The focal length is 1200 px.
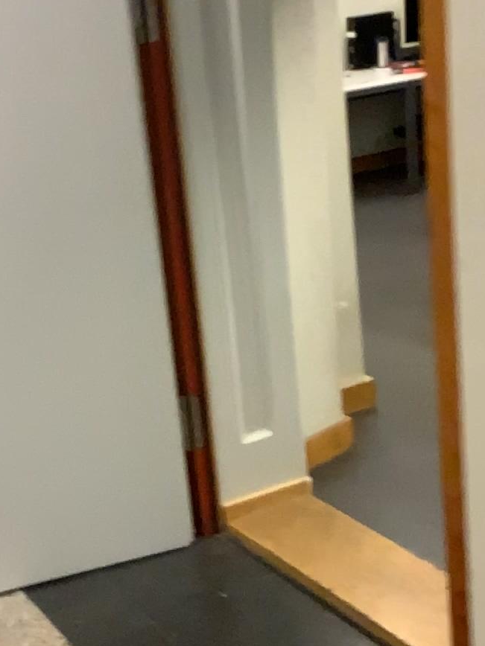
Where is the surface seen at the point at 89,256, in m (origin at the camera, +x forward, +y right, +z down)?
(3.01, -0.39, -0.17)

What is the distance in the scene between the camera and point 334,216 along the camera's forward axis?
382 cm

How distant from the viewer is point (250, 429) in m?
3.42

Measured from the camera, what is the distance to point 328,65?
145 inches

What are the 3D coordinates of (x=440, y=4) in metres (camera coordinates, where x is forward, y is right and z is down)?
(1.67, 0.27, -0.44)

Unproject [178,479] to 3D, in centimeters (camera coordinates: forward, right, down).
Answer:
(326, -18, 43)

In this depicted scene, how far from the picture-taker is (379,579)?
9.79ft

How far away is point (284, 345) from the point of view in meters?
3.49

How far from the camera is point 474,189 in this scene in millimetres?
1581

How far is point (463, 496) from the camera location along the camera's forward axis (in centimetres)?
176

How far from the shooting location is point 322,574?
119 inches

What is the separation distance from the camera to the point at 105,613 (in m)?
2.98
